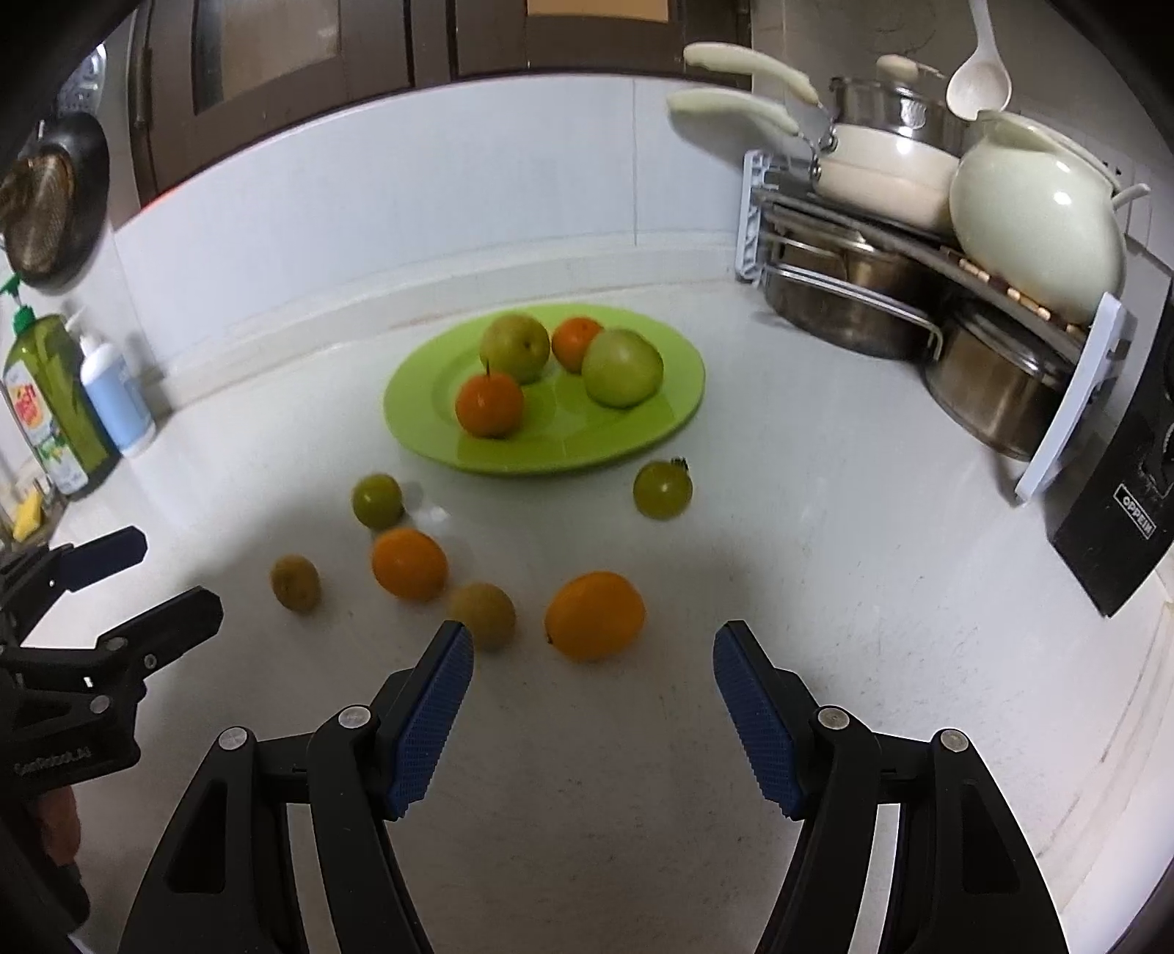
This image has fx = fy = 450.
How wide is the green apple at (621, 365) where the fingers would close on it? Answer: 49 millimetres
